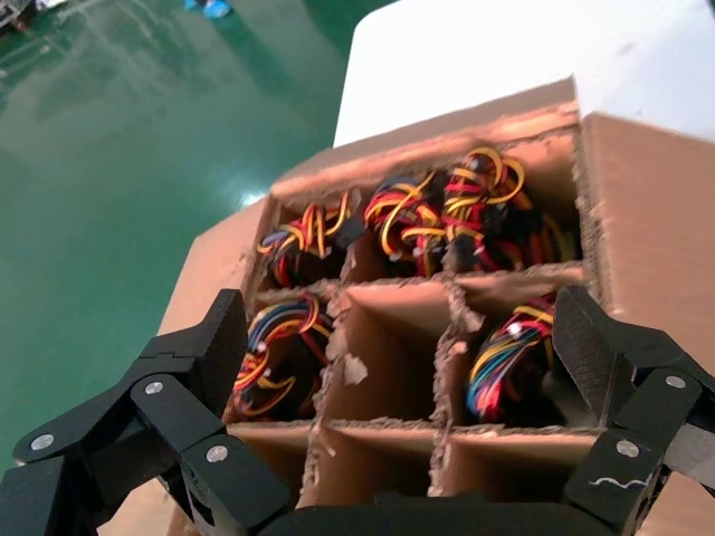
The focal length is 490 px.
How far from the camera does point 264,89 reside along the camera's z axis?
8.020 ft

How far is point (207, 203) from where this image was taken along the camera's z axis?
212.4 cm

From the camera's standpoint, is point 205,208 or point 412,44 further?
point 205,208

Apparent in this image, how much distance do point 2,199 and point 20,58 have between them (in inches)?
87.88

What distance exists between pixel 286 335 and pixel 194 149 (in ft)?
7.487

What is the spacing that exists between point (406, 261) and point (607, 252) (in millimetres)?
146

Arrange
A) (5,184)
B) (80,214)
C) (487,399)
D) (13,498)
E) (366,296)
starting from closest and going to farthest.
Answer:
(13,498)
(487,399)
(366,296)
(80,214)
(5,184)

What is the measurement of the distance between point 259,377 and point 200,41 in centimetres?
328.3

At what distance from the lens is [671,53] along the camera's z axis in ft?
2.111

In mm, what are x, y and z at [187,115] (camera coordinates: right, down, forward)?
(-917, -822, 2637)

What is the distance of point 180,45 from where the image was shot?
3.200m

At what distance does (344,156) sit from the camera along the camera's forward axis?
16.86 inches

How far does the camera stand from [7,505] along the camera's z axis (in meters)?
0.078

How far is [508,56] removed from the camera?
2.593 ft

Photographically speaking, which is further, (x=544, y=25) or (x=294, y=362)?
(x=544, y=25)

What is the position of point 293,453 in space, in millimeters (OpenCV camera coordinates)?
(-45, 132, 342)

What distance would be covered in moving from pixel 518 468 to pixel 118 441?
0.872ft

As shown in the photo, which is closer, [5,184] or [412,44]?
[412,44]

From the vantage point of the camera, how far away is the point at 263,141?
86.53 inches

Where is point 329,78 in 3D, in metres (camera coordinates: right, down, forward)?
(-0.131, -0.876, 2.254)

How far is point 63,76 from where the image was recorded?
12.425ft

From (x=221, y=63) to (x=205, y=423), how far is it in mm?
3067

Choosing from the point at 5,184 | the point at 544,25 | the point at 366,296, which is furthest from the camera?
the point at 5,184
